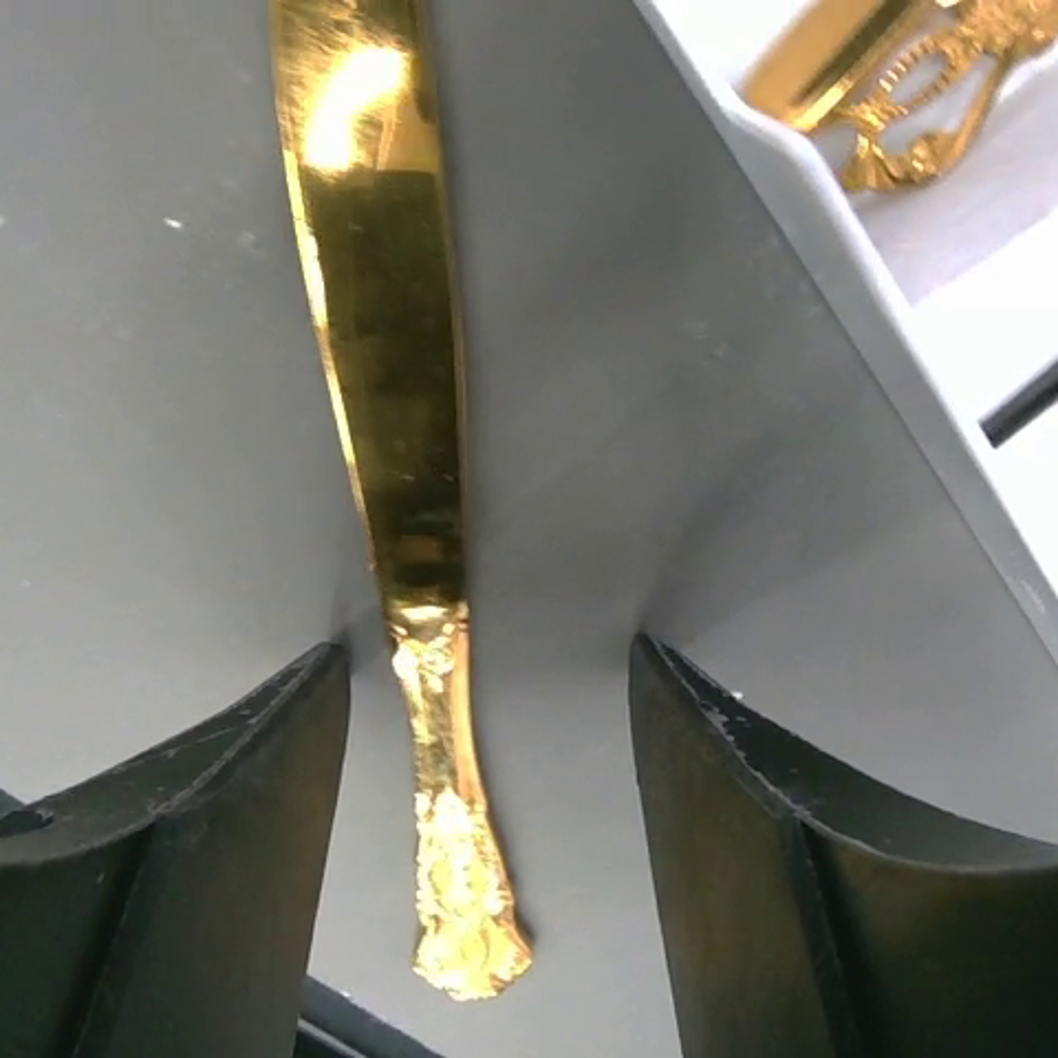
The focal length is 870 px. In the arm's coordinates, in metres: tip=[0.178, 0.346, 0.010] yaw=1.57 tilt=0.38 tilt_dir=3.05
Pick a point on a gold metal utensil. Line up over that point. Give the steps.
Gold metal utensil: at (358, 100)
Going straight down, the gripper lands at: (485, 650)
Offset right in the image ≈ -0.015 m
Offset up in the image ≈ 0.085 m
Image right, in the arm's axes = (cos(yaw), sin(yaw)) = (cos(1.57), sin(1.57)) = (0.001, 1.000)
Image up, in the arm's axes = (-sin(yaw), cos(yaw)) = (-1.000, 0.001)
Move = offset right · image right + offset up · image up = -0.015 · (0.001, 1.000) + 0.085 · (-1.000, 0.001) = (-0.085, -0.015) m
New position = tip + move = (0.178, 0.346) + (-0.085, -0.015) = (0.093, 0.331) m
Distance to move = √((-0.085)² + (-0.015)²) = 0.086 m
Lined up before moving (within 0.02 m)? 0.086 ≥ 0.02, so no
